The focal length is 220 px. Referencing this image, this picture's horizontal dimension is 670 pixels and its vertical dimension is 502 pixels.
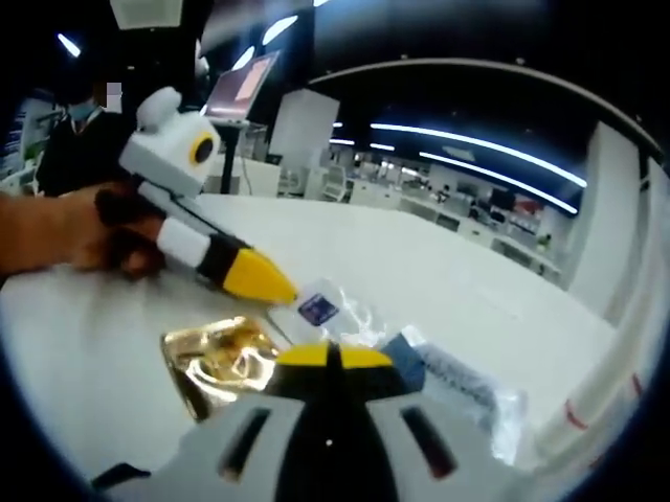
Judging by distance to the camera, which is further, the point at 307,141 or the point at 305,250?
the point at 307,141

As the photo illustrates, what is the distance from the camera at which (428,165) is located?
5060 mm

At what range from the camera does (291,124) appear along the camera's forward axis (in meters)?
4.140

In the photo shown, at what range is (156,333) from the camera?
0.093 m

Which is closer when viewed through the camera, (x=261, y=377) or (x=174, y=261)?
(x=261, y=377)

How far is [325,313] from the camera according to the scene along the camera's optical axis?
15.6 centimetres

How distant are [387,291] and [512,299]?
0.851ft

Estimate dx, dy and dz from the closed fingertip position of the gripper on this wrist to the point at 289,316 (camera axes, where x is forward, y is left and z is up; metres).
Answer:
(0.019, 0.042, 0.007)

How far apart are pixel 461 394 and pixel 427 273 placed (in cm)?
21.9

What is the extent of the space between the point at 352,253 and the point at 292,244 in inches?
3.21

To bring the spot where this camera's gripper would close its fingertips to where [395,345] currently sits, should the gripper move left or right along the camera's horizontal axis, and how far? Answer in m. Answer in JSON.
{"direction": "right", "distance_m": 0.030}

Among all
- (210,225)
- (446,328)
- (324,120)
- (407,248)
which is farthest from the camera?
(324,120)

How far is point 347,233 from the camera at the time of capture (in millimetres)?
383

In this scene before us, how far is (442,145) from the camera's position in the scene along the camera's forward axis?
464.3 cm

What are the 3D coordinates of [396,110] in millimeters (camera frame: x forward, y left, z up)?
(4030, -1373, 3037)

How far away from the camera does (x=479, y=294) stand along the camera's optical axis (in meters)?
0.267

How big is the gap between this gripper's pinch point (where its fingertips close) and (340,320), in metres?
0.028

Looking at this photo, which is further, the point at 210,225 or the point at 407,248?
the point at 407,248

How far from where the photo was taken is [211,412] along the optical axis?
2.56 inches

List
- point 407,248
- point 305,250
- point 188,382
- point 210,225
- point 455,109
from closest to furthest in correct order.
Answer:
point 188,382 → point 210,225 → point 305,250 → point 407,248 → point 455,109

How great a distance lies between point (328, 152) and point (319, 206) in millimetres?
3583

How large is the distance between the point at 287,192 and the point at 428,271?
3.893m

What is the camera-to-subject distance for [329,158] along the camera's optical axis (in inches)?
148.96

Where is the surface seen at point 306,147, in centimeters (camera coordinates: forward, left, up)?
(447.1, 61.3, 219.9)

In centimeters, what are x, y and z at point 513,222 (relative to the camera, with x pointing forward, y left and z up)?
(356.9, -389.3, 55.1)

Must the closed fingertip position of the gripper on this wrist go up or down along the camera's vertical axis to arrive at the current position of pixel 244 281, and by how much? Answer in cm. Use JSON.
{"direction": "up", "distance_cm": 3.2}

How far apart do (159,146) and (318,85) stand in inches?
203.79
